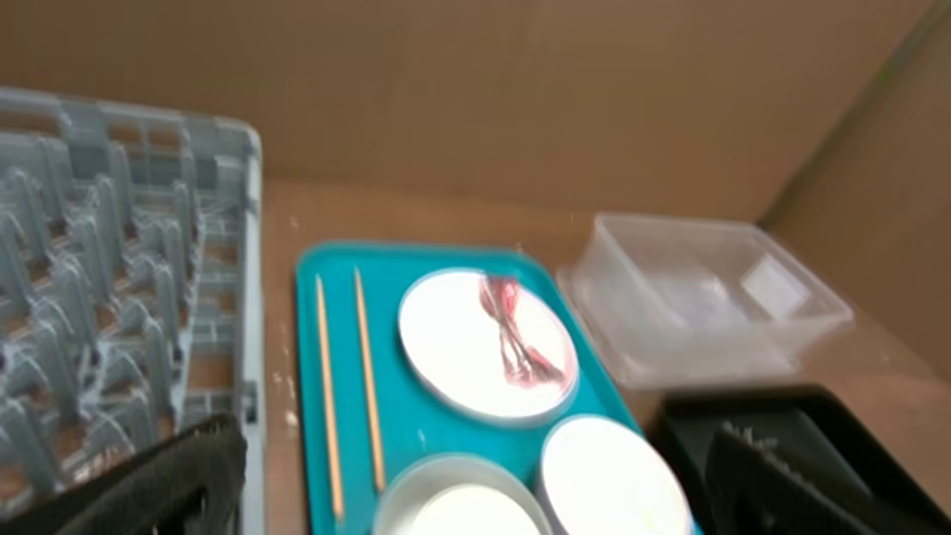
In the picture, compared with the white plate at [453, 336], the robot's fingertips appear lower.
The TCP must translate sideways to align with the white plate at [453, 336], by 2.3 centimeters left.
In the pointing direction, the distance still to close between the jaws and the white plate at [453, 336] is 33.8 centimeters.
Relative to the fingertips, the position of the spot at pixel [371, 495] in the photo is lower.
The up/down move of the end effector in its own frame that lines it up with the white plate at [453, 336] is 20.4 centimeters down.
